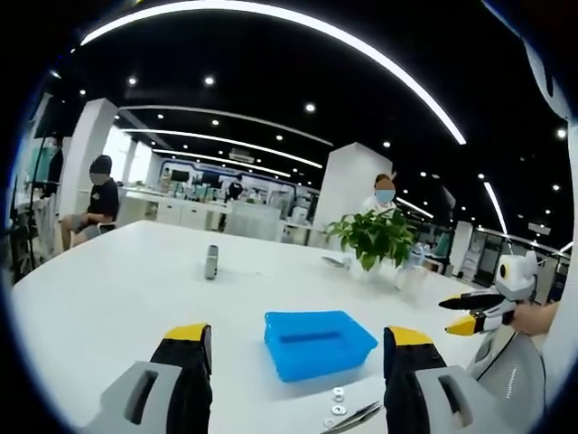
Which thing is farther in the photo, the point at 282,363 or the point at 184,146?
the point at 184,146

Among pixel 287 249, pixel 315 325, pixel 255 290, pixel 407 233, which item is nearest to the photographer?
pixel 315 325

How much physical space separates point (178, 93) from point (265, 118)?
1.738m

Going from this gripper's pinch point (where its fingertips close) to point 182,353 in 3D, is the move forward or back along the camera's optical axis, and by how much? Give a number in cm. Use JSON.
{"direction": "back", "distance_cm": 5.1}

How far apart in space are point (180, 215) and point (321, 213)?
7.585 ft

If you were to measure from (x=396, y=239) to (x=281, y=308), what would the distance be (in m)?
0.524

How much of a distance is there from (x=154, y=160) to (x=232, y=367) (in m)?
6.269

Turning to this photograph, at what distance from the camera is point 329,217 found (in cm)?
312.5

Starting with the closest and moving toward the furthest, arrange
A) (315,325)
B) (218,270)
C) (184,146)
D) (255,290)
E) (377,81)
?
(315,325) → (255,290) → (218,270) → (377,81) → (184,146)

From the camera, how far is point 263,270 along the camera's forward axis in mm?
654

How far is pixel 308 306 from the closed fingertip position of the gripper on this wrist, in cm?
37.7

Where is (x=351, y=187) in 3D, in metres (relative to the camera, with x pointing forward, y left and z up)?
(2.798, -0.796, 0.733)

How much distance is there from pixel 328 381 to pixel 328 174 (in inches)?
137.22

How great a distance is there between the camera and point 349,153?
2.894 metres

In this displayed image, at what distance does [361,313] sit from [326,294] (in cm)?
13.1

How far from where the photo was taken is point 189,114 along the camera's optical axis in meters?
2.832

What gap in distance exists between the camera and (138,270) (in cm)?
36.2

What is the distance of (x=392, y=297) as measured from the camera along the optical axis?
0.652 meters

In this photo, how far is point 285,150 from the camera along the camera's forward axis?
4.451 m

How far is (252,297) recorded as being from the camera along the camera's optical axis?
444 millimetres

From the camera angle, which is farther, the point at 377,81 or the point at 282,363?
the point at 377,81

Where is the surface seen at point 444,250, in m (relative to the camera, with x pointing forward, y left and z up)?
(1.507, -1.448, -0.146)

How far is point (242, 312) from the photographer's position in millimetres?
370

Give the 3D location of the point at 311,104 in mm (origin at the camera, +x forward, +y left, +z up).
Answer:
(2390, -168, 1975)

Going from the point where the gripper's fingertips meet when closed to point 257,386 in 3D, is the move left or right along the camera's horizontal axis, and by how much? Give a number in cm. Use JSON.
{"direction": "left", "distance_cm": 6.0}

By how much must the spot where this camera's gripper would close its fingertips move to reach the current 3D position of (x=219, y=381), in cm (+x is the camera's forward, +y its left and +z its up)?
(6.4, 11.0, -13.2)

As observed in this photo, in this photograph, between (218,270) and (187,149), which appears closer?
(218,270)
